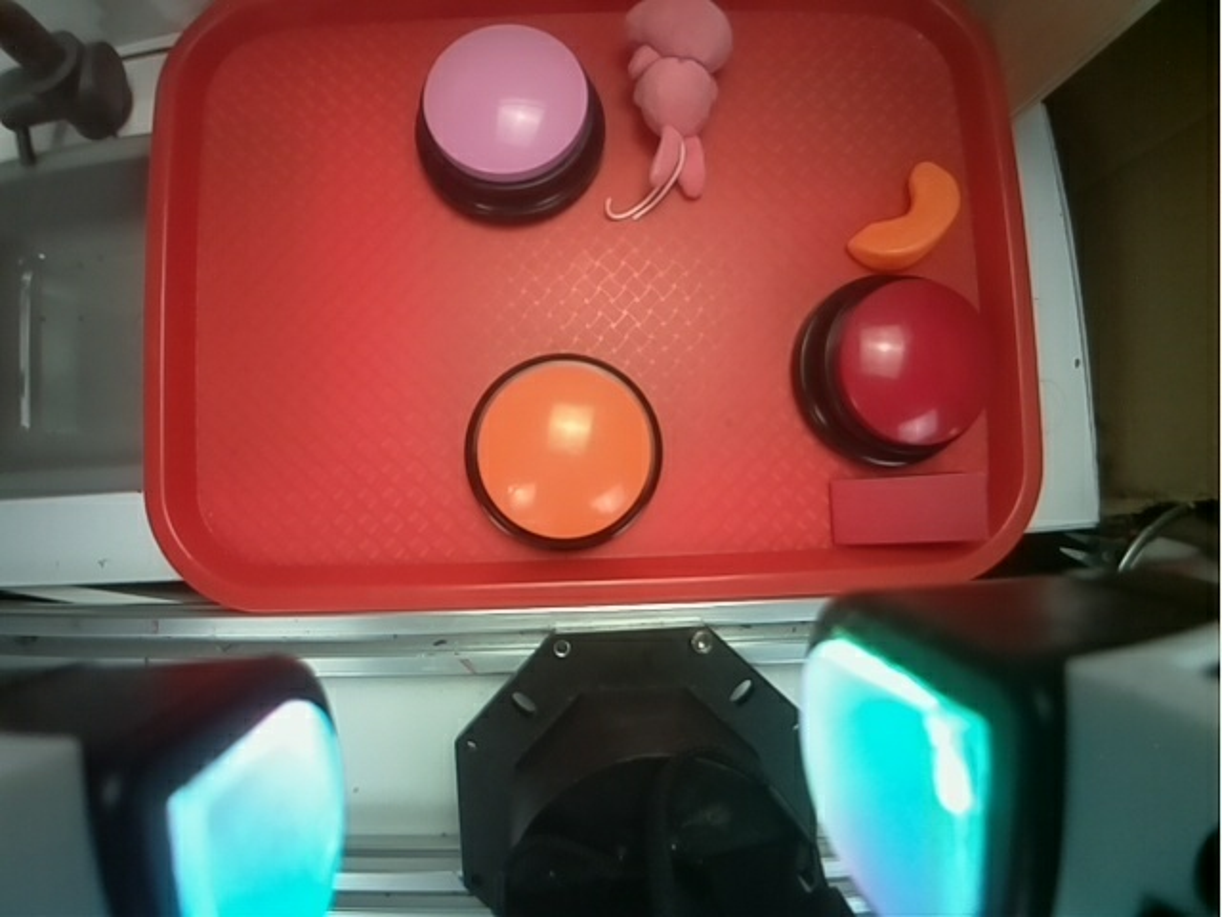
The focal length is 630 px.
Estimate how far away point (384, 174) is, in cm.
29.3
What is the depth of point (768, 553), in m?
0.287
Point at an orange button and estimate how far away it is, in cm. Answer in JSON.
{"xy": [564, 451], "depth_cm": 25.6}
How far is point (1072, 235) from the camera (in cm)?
29.6
